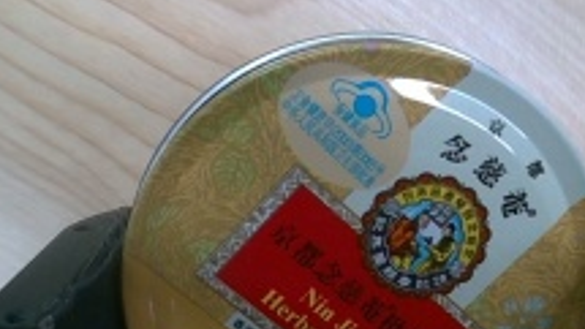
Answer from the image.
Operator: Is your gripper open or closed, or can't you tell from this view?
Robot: Can't tell from this view
Operator: Let me know whether the point at (559, 14) is farther from the camera than 40 cm. Return a boolean.
Robot: false
Operator: What's the straight distance from the point at (221, 286) over to the round gold candy tin at (363, 262) (cm)?
Robot: 1.7
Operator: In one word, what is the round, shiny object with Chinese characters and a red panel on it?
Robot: Tin
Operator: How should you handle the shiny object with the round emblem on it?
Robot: Grip it firmly but gently by its rim, since its smooth surface could slip.
